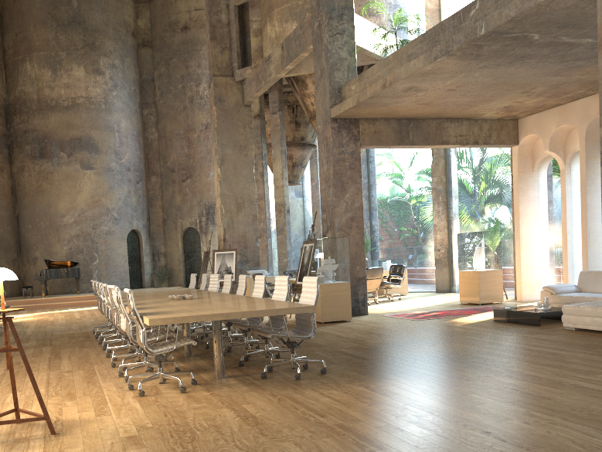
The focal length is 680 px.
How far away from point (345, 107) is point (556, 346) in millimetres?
6259

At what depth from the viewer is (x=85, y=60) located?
25.0 metres

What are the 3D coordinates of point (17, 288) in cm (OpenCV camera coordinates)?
(-1065, 233, 2496)

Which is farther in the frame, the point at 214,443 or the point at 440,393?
the point at 440,393

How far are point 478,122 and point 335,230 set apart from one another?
3.91 metres

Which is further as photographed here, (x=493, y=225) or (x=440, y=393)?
(x=493, y=225)

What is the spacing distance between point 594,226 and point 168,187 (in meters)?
17.7

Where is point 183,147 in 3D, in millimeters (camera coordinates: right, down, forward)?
(-4562, -3031, 26678)

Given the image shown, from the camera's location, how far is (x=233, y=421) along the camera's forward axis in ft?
16.7

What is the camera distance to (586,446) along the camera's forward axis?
405 centimetres

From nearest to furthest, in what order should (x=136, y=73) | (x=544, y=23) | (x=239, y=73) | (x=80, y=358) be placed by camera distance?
(x=544, y=23)
(x=80, y=358)
(x=239, y=73)
(x=136, y=73)

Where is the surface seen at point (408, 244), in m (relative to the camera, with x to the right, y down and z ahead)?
(6.23, 1.11, 39.97)

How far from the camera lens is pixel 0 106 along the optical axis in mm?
25113

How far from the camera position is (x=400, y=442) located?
14.2 feet

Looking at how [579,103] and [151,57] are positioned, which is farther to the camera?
[151,57]

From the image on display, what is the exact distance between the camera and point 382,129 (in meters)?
13.8

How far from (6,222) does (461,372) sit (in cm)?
2196

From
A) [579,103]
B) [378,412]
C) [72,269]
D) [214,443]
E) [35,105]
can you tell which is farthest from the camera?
[35,105]

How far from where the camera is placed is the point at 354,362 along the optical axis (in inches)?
301

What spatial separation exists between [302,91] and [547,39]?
9578 mm

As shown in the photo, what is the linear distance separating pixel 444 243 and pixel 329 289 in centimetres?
766

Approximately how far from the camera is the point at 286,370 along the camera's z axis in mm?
7330

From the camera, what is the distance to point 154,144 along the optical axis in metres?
27.6
